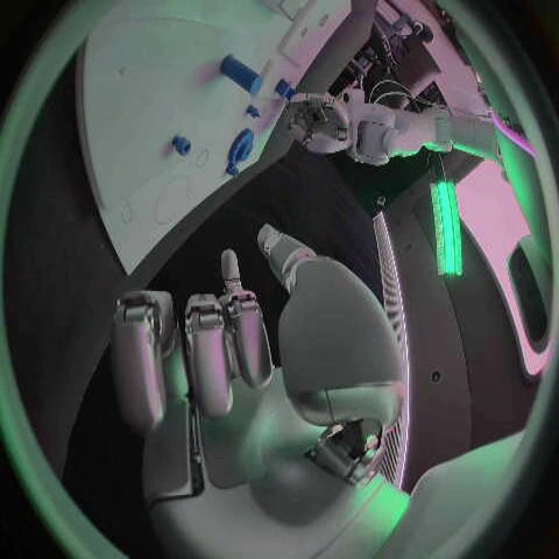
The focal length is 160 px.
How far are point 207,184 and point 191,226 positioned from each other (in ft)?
0.341

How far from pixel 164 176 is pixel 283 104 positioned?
30.2 cm

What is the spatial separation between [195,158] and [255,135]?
181 millimetres

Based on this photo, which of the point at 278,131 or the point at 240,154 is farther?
the point at 278,131

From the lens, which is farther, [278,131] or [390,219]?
[390,219]

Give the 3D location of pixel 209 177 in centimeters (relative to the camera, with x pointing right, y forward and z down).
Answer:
(-11.6, 23.3, -13.9)

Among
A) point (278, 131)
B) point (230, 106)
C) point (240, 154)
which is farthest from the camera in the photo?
point (278, 131)

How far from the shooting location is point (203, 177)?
21.4 cm

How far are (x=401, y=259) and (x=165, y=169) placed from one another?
9.038 feet

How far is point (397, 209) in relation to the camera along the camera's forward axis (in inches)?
89.66

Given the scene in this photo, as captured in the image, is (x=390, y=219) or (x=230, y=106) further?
(x=390, y=219)

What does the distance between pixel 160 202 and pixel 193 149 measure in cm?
6.5

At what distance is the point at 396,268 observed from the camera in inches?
76.25

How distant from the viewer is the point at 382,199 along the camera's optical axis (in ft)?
8.000

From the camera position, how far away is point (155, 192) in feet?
0.436

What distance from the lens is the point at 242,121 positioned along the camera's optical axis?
0.657 ft

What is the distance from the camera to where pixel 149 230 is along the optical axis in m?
0.161

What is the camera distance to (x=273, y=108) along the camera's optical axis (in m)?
0.250

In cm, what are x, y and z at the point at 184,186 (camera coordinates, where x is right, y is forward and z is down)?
(-12.9, 18.3, -10.3)

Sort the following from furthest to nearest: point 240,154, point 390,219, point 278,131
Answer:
point 390,219, point 278,131, point 240,154

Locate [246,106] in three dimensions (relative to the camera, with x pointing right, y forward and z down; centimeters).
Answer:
(-4.5, 17.6, -20.3)

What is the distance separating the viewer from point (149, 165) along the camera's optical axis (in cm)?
10.1

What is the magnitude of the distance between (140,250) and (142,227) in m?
0.035
